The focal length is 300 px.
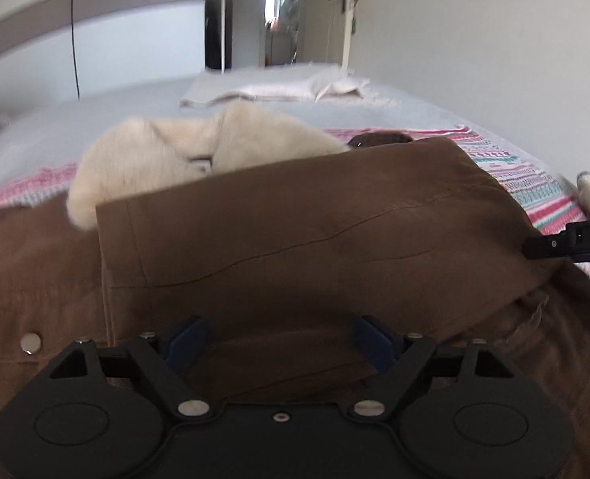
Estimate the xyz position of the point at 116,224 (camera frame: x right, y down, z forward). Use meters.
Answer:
(-0.111, -0.011, 0.163)

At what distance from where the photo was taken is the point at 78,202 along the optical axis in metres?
0.205

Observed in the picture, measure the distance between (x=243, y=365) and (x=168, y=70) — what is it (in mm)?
1899

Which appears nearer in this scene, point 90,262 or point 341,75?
point 90,262

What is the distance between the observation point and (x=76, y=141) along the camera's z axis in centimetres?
42.5

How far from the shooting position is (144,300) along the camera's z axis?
0.469 feet

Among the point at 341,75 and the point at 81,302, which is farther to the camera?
the point at 341,75

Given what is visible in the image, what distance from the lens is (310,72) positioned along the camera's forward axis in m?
0.905

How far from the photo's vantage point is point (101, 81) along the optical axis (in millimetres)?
1345

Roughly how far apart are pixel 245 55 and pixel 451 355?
140.05 inches

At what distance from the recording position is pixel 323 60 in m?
1.844

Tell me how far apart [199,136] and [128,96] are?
682mm

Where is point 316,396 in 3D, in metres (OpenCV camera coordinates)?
(0.010, 0.070, 0.121)

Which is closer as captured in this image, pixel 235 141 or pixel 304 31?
pixel 235 141

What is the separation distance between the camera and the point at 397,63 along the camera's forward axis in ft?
4.515

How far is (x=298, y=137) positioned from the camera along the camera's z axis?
282 millimetres

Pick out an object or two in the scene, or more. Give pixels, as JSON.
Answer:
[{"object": "brown coat", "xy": [287, 230]}]

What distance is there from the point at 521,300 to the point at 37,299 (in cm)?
34.5
